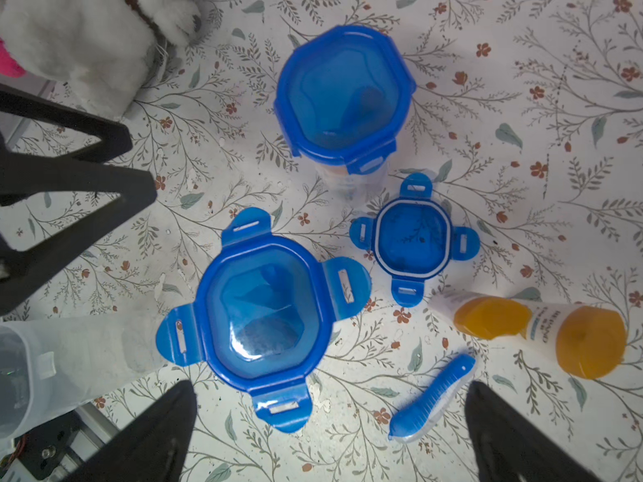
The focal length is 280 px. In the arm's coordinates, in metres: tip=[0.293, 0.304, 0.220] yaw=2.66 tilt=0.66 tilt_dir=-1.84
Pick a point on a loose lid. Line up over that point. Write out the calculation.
Loose lid: at (414, 244)
Going straight down, the gripper lands at: (363, 329)
Offset right in the image: about 0.055 m
Offset up in the image: about 0.084 m
Image right, in the arm's axes = (cos(yaw), sin(yaw)) = (cos(2.66), sin(2.66)) = (-0.886, 0.463)
Image up, in the arm's axes = (-sin(yaw), cos(yaw)) = (-0.463, -0.886)
Move = offset right * image right + offset up * image up = 0.055 * (-0.886, 0.463) + 0.084 * (-0.463, -0.886) = (-0.088, -0.049) m
Target = tip + move = (0.293, 0.304) + (-0.088, -0.049) = (0.205, 0.255) m
Distance to move = sqrt((-0.088)^2 + (-0.049)^2) = 0.101 m
Already lined up (within 0.02 m)? 0.101 >= 0.02, so no
